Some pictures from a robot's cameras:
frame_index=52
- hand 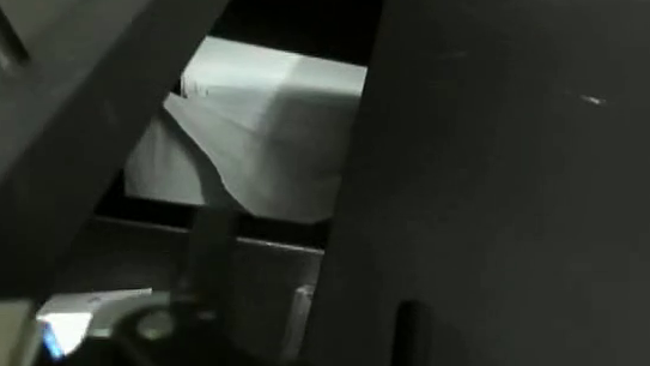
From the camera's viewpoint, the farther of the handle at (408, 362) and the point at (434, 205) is the point at (434, 205).
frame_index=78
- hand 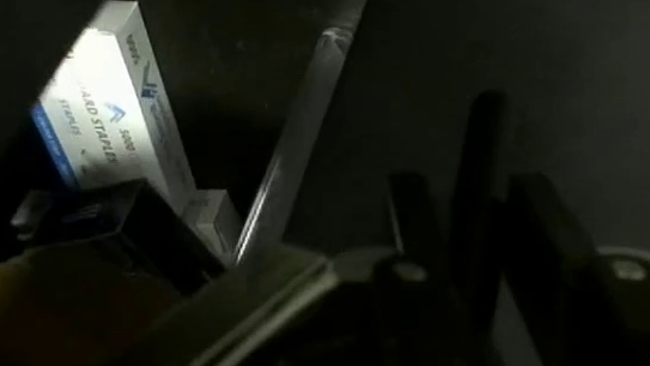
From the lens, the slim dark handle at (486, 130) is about 18.4 cm away.
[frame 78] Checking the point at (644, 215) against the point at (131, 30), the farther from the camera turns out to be the point at (131, 30).
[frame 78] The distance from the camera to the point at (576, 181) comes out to 22.0 cm.
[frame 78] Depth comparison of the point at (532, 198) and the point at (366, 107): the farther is the point at (366, 107).
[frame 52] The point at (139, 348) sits 11.0 cm from the camera.
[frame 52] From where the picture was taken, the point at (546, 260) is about 35.7 cm away.
